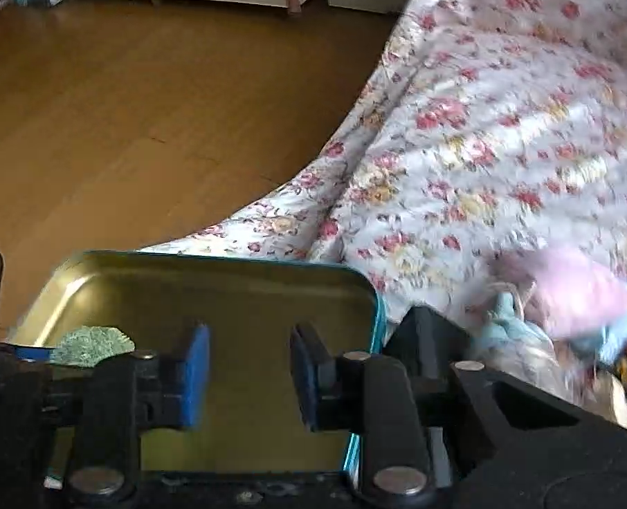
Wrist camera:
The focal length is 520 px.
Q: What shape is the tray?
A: It's a rectangle with rounded corners.
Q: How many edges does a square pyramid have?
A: 8 edges
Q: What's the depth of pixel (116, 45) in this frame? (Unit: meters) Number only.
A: 1.609
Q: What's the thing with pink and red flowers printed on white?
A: It's a floral fabric sheet or cover.
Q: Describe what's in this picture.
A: A black gripper is held over a gold-toned tray with a pale green lump in it, next to a flowery cloth with some pink and light-blue items on it, above a brown wooden floor.
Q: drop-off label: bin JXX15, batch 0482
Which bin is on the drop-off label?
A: The bin is JXX15.
